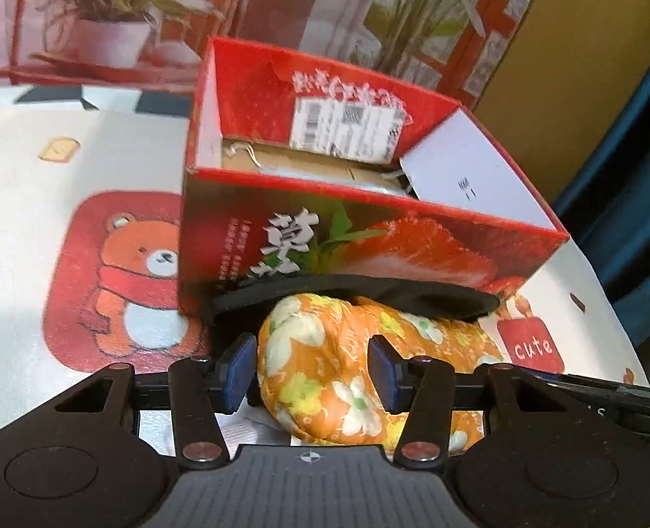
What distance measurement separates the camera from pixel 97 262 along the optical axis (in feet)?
0.783

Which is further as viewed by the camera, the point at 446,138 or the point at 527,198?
the point at 446,138

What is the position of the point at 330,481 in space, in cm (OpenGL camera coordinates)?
(0.1, -3.6, -5.4)

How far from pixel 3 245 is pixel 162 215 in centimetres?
14.5

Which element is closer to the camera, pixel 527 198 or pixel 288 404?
pixel 288 404

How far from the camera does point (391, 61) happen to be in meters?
0.579

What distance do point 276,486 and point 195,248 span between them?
160 millimetres

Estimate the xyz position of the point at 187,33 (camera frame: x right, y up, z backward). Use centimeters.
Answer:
(-21.6, 36.5, -47.2)

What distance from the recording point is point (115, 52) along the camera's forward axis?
0.457m

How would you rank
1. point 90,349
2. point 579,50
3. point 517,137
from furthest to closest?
point 517,137, point 579,50, point 90,349

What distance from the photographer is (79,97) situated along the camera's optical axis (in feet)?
1.200

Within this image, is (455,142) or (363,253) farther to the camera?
(455,142)

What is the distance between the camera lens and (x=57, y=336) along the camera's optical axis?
192 millimetres

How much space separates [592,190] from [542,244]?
21.72 inches

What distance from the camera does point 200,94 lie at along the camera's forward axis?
0.206 metres

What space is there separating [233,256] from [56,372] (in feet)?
0.455

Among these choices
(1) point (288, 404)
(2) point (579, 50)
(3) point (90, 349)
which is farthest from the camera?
(2) point (579, 50)

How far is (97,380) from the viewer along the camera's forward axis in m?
0.080

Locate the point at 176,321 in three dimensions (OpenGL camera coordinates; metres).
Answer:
(-0.101, -0.040, -0.236)

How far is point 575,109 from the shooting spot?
579 mm

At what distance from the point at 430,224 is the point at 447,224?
0.012m

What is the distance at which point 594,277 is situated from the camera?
504 mm

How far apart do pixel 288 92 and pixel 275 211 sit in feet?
0.701
